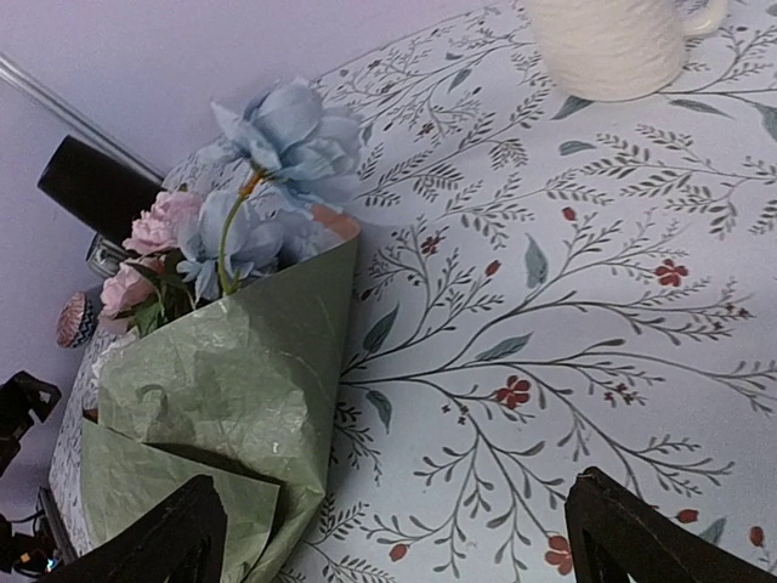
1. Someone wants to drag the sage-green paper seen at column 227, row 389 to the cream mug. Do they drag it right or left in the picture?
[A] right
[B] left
[A]
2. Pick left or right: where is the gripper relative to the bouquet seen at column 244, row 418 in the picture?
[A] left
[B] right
[B]
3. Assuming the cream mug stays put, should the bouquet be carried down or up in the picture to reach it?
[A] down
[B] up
[B]
